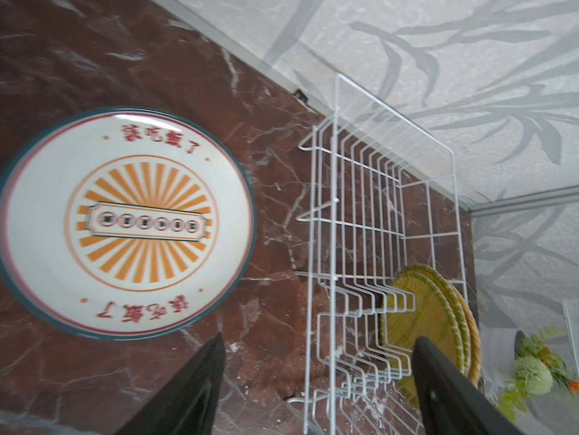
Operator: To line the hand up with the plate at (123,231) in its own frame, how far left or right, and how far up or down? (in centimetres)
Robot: 18.0cm to the left, then 3.8cm down
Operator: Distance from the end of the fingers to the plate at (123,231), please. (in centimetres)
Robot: about 23.1cm
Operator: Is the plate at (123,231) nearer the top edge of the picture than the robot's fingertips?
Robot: yes
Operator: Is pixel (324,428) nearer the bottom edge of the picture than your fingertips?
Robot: yes
